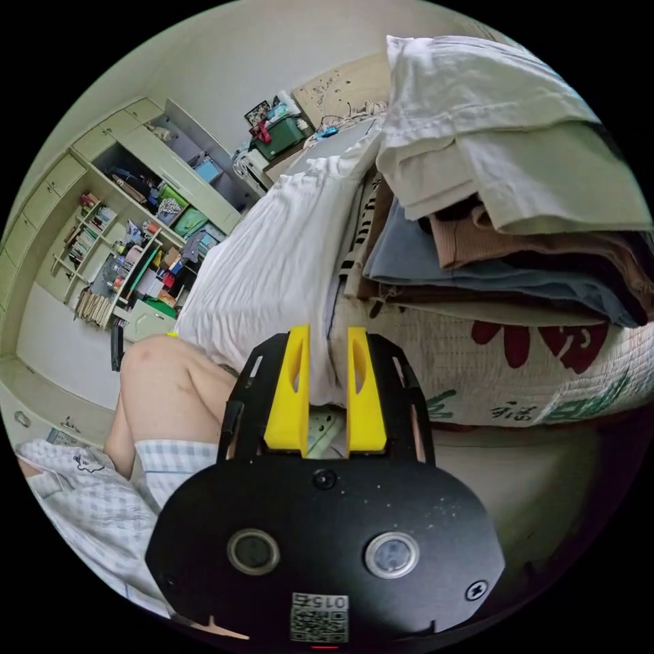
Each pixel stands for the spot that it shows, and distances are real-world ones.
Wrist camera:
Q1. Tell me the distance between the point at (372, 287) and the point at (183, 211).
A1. The distance is about 323.7 cm.

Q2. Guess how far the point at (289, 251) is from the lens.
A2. Estimated at 40.4 cm.

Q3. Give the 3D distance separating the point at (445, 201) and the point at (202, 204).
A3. 340.0 cm or so.

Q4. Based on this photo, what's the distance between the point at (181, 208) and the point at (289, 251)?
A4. Just about 300.2 cm.

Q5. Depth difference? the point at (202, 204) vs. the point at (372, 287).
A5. Roughly 195.3 cm farther from the camera.

